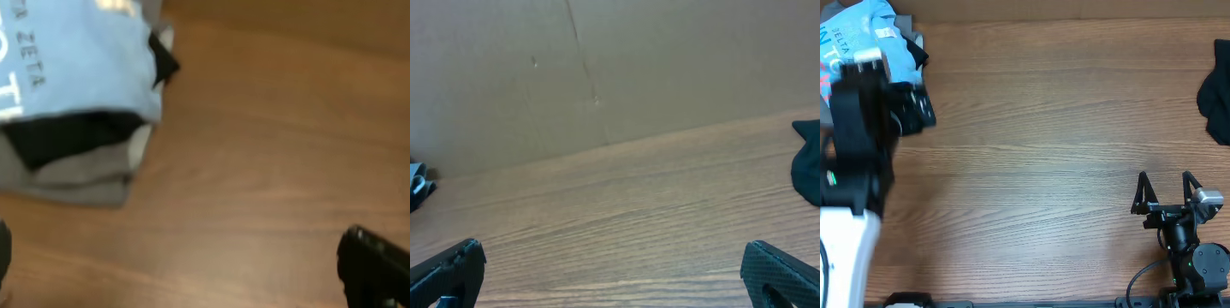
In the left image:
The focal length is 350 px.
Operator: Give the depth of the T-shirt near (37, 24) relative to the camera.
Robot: 0.342 m.
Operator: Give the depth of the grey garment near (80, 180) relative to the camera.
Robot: 0.348 m.
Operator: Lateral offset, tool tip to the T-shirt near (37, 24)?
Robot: Left 0.139 m.
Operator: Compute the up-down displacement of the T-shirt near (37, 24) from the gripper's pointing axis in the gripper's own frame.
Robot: Up 0.003 m.
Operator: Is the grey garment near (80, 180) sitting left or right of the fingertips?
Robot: Left.
